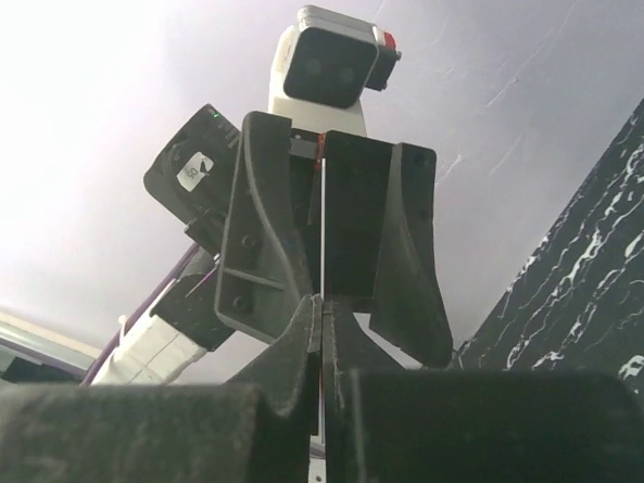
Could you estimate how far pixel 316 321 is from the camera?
12.0cm

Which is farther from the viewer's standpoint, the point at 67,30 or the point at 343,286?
the point at 67,30

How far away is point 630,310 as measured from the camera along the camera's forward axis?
1.399 ft

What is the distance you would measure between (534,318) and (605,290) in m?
0.11

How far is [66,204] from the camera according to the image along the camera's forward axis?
0.73m

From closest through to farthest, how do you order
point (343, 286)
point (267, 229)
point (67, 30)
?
point (267, 229)
point (343, 286)
point (67, 30)

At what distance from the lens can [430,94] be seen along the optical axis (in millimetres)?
613

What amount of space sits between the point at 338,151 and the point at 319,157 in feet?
0.03

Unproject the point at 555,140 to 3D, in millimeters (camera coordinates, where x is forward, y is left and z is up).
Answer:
(620, -312, 135)

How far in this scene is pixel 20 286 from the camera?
0.80 metres

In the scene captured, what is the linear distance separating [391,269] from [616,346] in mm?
317

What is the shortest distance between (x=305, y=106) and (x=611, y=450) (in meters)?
0.24

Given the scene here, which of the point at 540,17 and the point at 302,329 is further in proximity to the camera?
the point at 540,17

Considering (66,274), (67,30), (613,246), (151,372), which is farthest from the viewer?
(66,274)

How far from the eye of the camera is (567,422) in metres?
0.03

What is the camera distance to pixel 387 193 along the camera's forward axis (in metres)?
0.25

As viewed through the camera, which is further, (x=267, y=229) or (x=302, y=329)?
(x=267, y=229)

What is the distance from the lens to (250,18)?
1.938ft

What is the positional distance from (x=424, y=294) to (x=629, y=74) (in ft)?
1.83

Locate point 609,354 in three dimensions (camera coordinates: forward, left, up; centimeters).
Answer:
(42.8, -26.7, -10.5)

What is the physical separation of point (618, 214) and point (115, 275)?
716 mm

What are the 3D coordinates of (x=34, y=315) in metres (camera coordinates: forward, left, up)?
(0.824, 0.502, -0.129)

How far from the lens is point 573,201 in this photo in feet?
1.93
